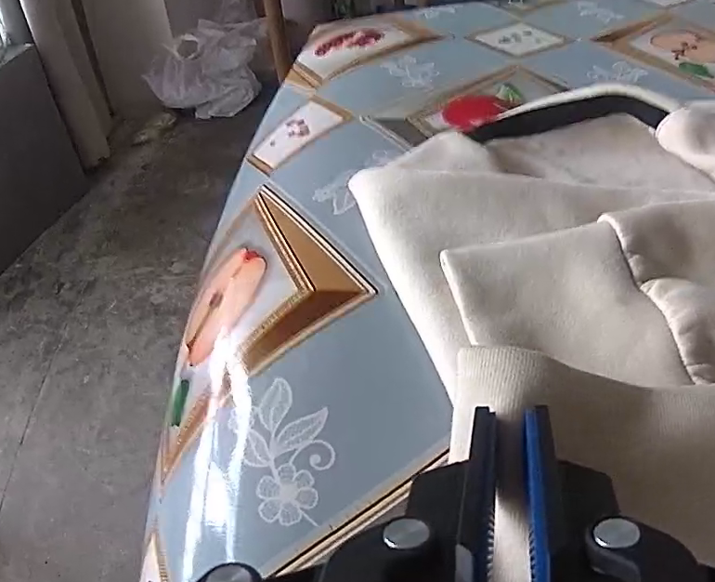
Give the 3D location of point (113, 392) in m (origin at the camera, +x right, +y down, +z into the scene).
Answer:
(-0.407, 0.160, 0.865)

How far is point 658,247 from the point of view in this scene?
7.94 inches

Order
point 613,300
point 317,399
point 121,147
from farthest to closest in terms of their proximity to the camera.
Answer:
point 121,147
point 317,399
point 613,300

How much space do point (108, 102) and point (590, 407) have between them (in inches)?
68.93

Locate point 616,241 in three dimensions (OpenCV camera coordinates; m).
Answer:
(0.097, -0.019, 0.200)

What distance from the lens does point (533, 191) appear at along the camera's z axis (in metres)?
0.24

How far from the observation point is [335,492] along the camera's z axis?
181mm

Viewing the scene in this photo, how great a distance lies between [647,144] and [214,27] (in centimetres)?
145.1

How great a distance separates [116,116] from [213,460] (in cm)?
164.8

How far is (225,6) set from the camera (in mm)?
1520

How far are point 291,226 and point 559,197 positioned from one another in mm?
133

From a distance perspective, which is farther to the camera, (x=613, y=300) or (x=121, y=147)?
(x=121, y=147)

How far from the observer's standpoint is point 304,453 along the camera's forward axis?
193mm

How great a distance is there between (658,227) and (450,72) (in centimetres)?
23.3

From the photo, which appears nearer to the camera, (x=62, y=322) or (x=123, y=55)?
(x=62, y=322)

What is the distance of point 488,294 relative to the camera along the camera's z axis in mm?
195

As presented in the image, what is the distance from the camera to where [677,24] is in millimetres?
425

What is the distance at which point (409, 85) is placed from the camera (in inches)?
14.98

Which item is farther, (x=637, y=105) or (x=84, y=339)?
(x=84, y=339)

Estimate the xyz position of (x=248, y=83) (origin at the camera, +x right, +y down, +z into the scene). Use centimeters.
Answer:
(-31.6, -54.5, 145.6)

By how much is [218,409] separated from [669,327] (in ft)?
0.56

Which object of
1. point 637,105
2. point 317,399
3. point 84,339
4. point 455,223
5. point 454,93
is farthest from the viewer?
point 84,339

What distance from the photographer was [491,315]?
0.19 m
